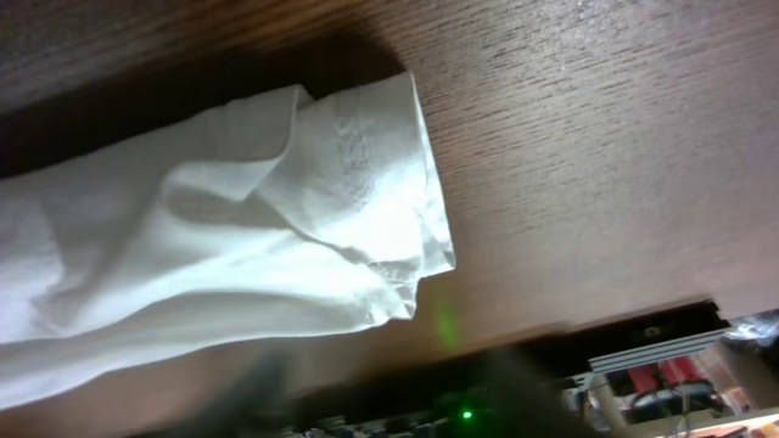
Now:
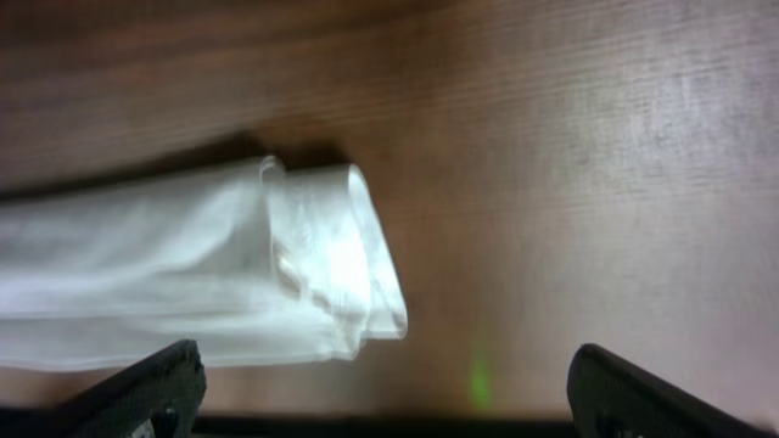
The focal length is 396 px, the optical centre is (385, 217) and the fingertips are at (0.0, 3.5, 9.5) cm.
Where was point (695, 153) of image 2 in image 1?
[617, 23]
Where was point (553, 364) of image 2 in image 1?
[509, 290]
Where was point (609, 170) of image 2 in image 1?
[529, 61]
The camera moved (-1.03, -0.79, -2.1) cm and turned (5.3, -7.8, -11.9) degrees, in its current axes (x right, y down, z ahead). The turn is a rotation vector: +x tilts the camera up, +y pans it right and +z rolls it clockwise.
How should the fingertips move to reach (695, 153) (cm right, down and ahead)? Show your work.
In image 1: (617, 23)
Lens distortion: small
With the camera's turn undone = (617, 23) rotated by (-5.3, 7.8, 11.9) degrees = (721, 109)
Shift in y = 109 − 153 = -44 px
Pixels from centre = 109 − 217 = -108 px
Depth = (focal length × move down − pixels from centre × move ahead) / shift = (396 × (-0.79) − (-108) × (-2.1)) / (-44) = (-312.84 − 226.8) / (-44) = -539.64 / (-44) = 12.3 cm
Right of the camera = (x − centre x) × depth / focal length = (695 − 385) × 12.3 / 396 = 9.6 cm
Down from the camera = (y − centre y) × depth / focal length = (153 − 217) × 12.3 / 396 = -2.0 cm
Offset = (right, down, depth) − fingertips = (9.6, -2.0, 12.3) − (0.0, 3.5, 9.5) = (9.6, -5.5, 2.8) cm
Would the fingertips close on that exact spot? no
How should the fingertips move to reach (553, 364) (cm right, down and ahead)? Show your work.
In image 1: (509, 290)
Lens distortion: small
With the camera's turn undone = (509, 290) rotated by (-5.3, 7.8, 11.9) degrees = (551, 365)
Shift in x = 551 − 553 = -2 px, too small to triangulate
Estimated depth ≈ 23.0 cm
Right of the camera = (x − centre x) × depth / focal length = (553 − 385) × 23.0 / 396 = 9.8 cm
Down from the camera = (y − centre y) × depth / focal length = (364 − 217) × 23.0 / 396 = 8.5 cm
Offset = (right, down, depth) − fingertips = (9.8, 8.5, 23.0) − (0.0, 3.5, 9.5) = (9.8, 5.0, 13.5) cm
Would the fingertips close on that exact spot? no
